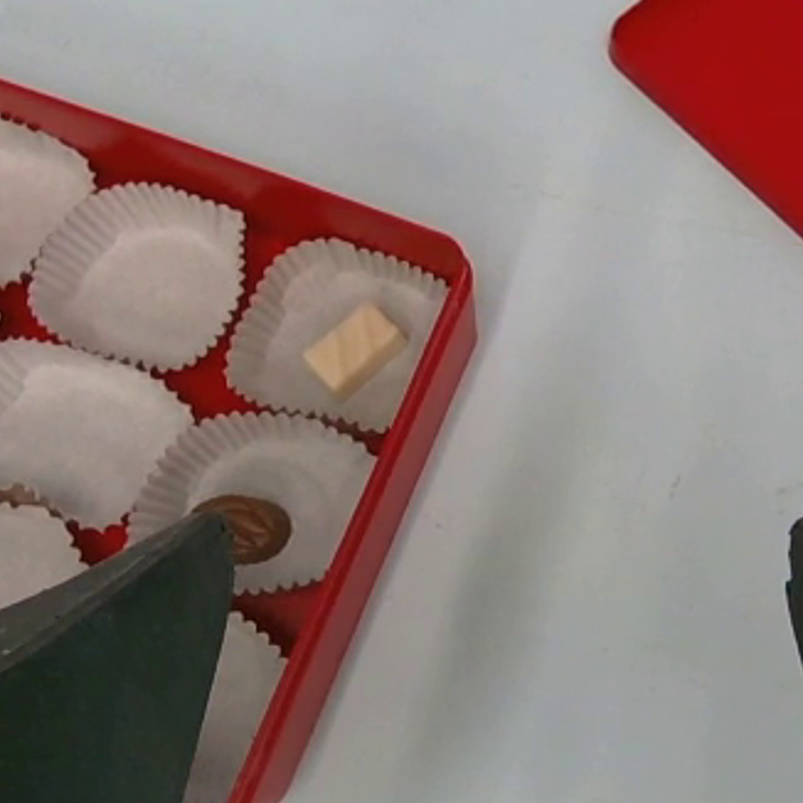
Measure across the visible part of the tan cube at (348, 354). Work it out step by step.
True size ≈ 3.3 cm
Edges: (320, 380), (389, 320)
Size in pixels = sqrt((389 - 320)^2 + (380 - 320)^2) = 91 px
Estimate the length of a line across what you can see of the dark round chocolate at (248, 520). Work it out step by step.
True size ≈ 2.6 cm
Edges: (229, 496), (275, 554)
Size in pixels = sqrt((275 - 229)^2 + (554 - 496)^2) = 74 px
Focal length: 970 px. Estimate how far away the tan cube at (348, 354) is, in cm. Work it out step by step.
Depth = focal length * true size / size in pixels = 970 * 3.3 / 91 = 35.2 cm
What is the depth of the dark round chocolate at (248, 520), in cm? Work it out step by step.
Depth = focal length * true size / size in pixels = 970 * 2.6 / 74 = 34.1 cm
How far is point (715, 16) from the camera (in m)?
0.41
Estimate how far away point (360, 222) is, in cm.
33.6
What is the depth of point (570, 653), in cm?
34.0
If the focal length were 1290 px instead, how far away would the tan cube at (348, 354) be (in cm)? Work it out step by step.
Depth = focal length * true size / size in pixels = 1290 * 3.3 / 91 = 46.8 cm
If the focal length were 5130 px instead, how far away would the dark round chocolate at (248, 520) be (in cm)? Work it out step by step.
Depth = focal length * true size / size in pixels = 5130 * 2.6 / 74 = 180.2 cm
